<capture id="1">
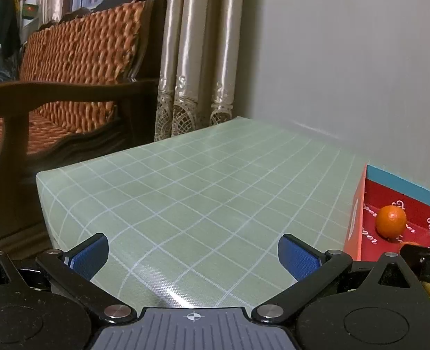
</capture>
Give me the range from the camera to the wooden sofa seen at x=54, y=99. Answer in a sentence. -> The camera is 50.0 centimetres from the wooden sofa seen at x=54, y=99.
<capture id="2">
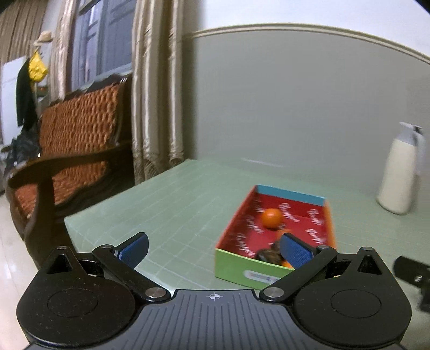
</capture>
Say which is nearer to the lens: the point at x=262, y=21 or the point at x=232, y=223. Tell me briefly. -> The point at x=232, y=223.
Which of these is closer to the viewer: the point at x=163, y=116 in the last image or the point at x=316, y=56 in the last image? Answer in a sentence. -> It's the point at x=316, y=56 in the last image.
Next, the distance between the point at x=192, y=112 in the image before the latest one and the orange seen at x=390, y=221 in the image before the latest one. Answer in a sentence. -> I get 55.9 centimetres.
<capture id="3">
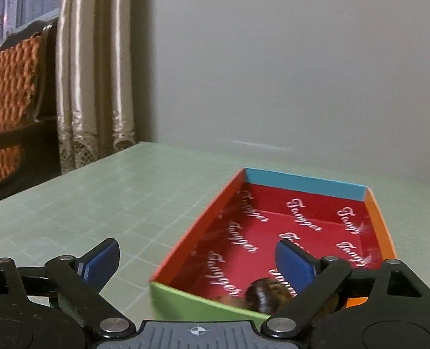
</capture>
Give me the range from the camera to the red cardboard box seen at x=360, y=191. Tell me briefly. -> 32.3 centimetres, roughly.
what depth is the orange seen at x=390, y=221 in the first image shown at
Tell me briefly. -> About 25.3 centimetres.
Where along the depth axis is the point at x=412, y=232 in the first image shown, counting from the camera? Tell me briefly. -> 28.2 centimetres, roughly.
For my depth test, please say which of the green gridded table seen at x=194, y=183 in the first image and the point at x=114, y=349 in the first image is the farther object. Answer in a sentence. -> The green gridded table seen at x=194, y=183 in the first image is the more distant one.
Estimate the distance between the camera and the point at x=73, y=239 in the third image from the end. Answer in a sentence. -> Its depth is about 23.7 centimetres.
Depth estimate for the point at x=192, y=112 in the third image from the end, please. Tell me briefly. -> Looks like 68.9 centimetres.
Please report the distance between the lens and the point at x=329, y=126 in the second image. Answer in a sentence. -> The depth is 58.1 centimetres.
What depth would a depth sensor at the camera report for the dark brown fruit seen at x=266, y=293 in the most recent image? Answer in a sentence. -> The dark brown fruit seen at x=266, y=293 in the most recent image sits about 18.1 centimetres away.
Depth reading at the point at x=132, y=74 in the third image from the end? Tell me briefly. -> About 73.5 centimetres.
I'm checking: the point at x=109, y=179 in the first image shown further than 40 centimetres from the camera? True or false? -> False
